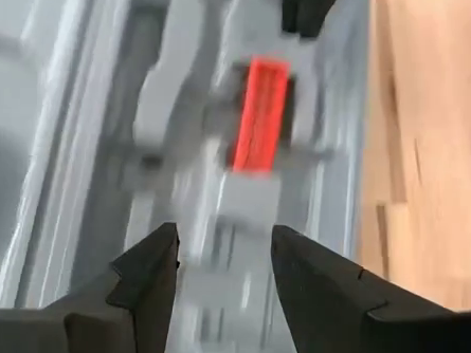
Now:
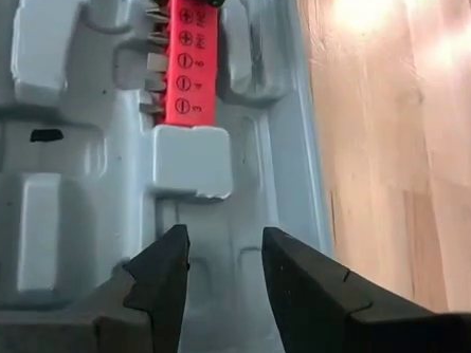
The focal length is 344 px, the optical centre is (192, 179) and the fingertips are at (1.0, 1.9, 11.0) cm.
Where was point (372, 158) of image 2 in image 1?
[454, 111]
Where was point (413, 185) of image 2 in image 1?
out of view
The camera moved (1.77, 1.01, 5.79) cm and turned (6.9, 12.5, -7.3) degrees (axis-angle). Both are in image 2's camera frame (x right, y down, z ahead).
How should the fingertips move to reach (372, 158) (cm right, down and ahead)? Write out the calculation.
Match in image 1: (454, 111)
Lens distortion: small, but there's too little parallax to triangulate reliably
Estimated depth ≈ 17.8 cm
Right of the camera = (x - centre x) × depth / focal length = (372 - 192) × 17.8 / 344 = 9.3 cm
Down from the camera = (y - centre y) × depth / focal length = (158 - 179) × 17.8 / 344 = -1.1 cm
Offset = (right, down, depth) - fingertips = (9.3, -1.1, 17.8) - (1.0, 1.9, 11.0) = (8.3, -3.0, 6.8) cm
If I closed now, would that point be between the fingertips? no
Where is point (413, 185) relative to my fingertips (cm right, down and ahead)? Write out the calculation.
Match in image 1: out of view, so can't triangulate
Estimated depth ≈ 18.9 cm
Right of the camera ≈ 12.3 cm
Down from the camera ≈ 0.3 cm
Offset = (right, down, depth) - fingertips = (12.3, 0.3, 18.9) - (1.0, 1.9, 11.0) = (11.3, -1.6, 7.9) cm
If I closed now, would that point be between the fingertips? no
